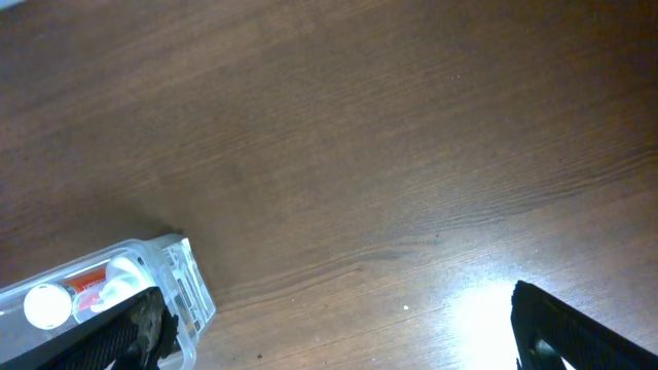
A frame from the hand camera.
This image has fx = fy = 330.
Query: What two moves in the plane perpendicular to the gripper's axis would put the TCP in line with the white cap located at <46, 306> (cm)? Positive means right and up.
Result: [-21.2, -11.7]
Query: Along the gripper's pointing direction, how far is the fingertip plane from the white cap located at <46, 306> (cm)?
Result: 11.5
